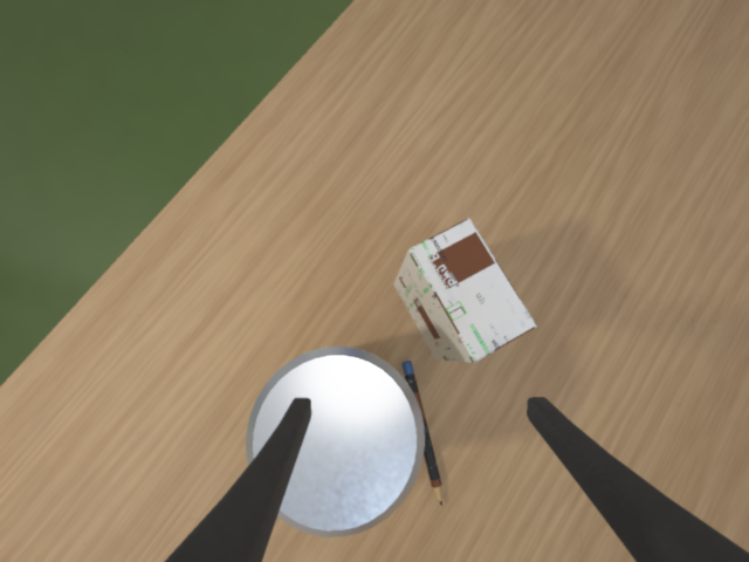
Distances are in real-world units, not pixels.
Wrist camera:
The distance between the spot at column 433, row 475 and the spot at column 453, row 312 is 0.132 m.
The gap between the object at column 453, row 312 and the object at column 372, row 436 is 0.033 m.
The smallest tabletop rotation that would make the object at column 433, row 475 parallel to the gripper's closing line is 77 deg.
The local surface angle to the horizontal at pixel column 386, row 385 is 0 deg.
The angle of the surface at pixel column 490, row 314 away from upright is 90 deg.
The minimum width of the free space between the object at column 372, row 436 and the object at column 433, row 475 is 0.007 m.
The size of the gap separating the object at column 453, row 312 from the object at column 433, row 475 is 0.016 m.
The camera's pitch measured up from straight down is 12 deg.
